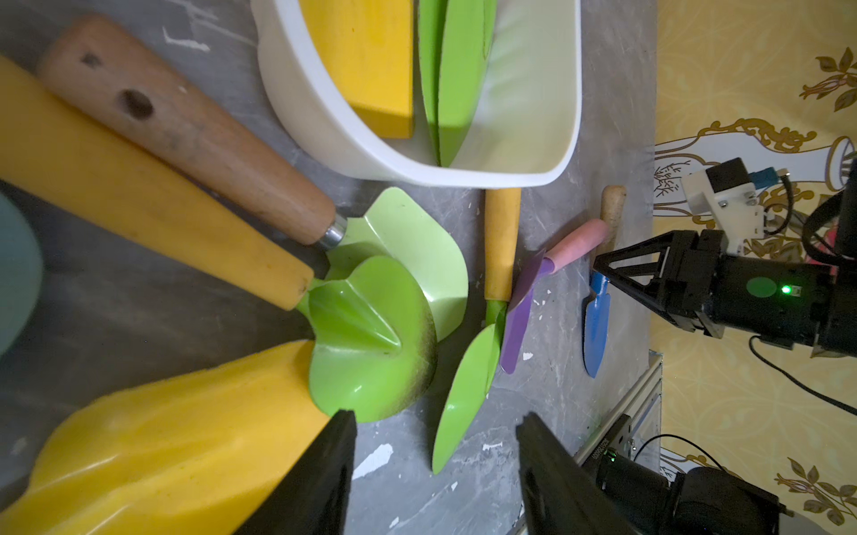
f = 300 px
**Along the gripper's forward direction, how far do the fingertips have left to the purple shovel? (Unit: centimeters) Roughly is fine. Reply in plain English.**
Estimated 21 cm.

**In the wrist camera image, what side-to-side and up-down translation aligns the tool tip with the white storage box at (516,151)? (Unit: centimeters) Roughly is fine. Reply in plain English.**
That's 5 cm to the right and 6 cm up.

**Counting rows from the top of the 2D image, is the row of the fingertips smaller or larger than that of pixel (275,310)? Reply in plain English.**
The row number is larger for the fingertips.

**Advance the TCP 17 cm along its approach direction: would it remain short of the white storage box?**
No.

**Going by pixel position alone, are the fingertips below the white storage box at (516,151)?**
Yes.

